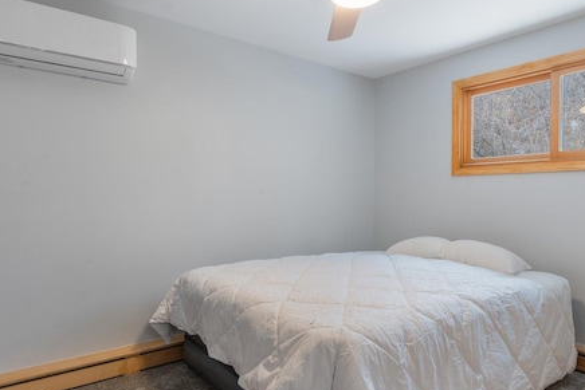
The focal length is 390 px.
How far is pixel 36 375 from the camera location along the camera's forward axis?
2.26 meters

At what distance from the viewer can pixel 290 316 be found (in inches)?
63.2

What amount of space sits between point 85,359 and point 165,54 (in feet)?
6.77

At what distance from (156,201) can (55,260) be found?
27.2 inches

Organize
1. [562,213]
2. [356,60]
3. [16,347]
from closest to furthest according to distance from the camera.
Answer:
1. [16,347]
2. [562,213]
3. [356,60]

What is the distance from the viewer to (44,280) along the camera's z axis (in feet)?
7.72

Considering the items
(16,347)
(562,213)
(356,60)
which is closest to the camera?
(16,347)

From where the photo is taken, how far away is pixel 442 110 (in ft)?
11.4

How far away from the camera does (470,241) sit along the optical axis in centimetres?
287

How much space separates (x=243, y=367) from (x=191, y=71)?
6.89 ft

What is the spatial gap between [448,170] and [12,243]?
10.6ft

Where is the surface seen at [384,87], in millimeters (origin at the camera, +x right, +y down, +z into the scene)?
(953, -1110, 4027)

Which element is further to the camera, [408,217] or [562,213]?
[408,217]

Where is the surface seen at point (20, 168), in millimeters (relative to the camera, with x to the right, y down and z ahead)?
(-1557, -155, 2279)

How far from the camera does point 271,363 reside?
59.9 inches

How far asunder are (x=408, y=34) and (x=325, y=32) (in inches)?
25.0

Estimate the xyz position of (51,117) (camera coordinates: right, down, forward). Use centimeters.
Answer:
(-144, -47, 237)

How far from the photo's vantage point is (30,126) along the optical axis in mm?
2307

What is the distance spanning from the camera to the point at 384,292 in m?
1.90

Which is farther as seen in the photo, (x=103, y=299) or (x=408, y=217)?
(x=408, y=217)

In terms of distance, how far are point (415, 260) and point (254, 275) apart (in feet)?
3.94

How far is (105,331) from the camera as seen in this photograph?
101 inches

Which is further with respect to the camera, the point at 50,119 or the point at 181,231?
the point at 181,231
